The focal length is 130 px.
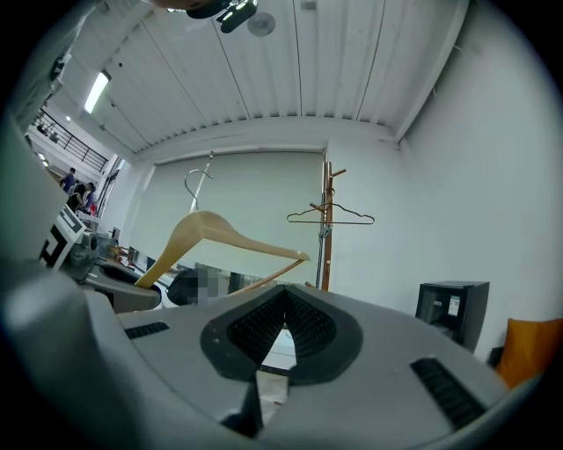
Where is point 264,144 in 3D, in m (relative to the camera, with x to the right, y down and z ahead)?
(-0.303, -1.079, 1.701)

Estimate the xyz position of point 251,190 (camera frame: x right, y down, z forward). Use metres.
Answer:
(-0.439, -0.393, 1.621)

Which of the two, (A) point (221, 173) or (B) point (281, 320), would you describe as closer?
(B) point (281, 320)

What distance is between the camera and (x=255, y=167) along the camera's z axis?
5.628 feet

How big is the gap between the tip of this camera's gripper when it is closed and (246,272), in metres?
1.428

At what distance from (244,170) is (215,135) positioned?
0.779m

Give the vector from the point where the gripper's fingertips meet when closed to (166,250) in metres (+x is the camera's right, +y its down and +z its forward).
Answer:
(-0.164, -0.011, 0.044)

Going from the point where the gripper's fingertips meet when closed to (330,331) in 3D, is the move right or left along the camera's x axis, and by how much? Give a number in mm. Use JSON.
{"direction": "right", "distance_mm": 28}

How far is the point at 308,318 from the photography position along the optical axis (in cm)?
6.9

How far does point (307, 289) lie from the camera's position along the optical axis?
0.092m

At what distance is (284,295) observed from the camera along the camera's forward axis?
0.300 ft

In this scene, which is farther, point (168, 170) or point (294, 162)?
point (168, 170)

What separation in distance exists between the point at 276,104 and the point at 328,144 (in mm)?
854

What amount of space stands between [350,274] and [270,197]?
1.179 m

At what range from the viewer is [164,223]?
5.540 feet

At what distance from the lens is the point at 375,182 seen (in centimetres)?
125.3

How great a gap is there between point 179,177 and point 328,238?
259.2 centimetres

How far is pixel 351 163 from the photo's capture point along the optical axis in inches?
53.17

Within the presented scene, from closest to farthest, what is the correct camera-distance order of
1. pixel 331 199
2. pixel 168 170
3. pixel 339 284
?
pixel 331 199, pixel 339 284, pixel 168 170

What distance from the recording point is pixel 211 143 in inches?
69.14

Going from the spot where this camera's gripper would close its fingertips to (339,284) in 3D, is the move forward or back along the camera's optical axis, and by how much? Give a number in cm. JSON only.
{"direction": "forward", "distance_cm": 91.3}

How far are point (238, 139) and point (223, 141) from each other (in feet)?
0.906

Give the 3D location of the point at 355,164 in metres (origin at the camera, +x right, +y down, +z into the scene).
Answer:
(0.791, -0.642, 1.339)

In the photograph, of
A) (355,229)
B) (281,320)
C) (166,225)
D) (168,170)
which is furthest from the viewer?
(168,170)

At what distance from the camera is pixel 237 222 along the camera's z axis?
5.004 feet

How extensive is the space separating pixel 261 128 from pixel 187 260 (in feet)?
6.686

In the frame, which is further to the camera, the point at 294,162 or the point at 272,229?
the point at 294,162
